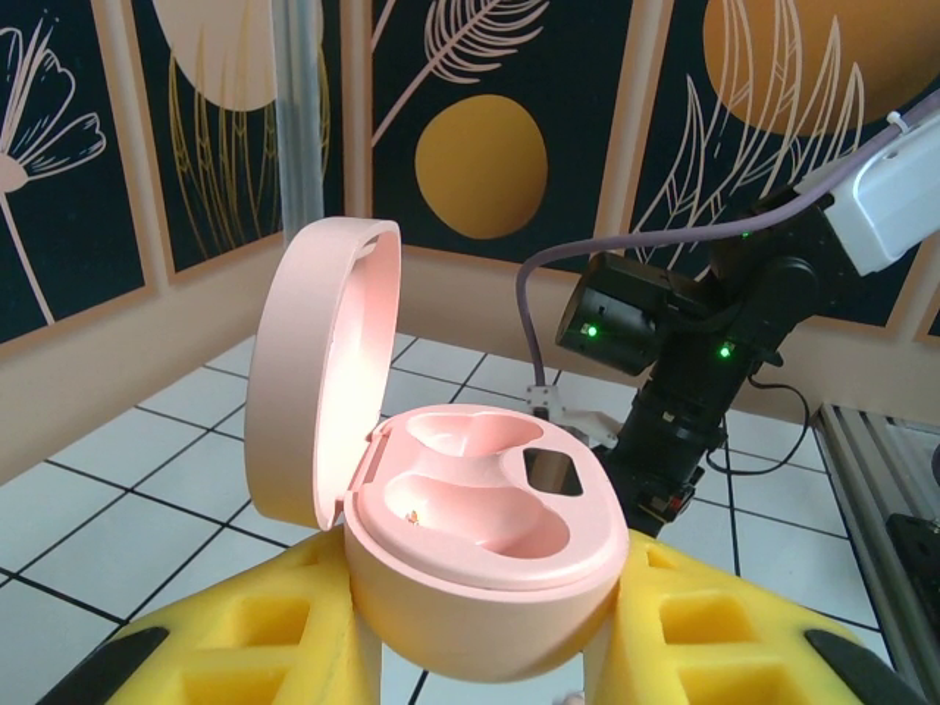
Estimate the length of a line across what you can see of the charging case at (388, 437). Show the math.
True size ≈ 6.4 cm
Edge pixels: (268, 298), (573, 653)
Size in the image = √((573 − 268)² + (653 − 298)²) = 468 px
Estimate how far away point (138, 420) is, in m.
0.585
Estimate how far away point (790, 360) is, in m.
0.719
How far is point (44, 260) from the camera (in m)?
0.502
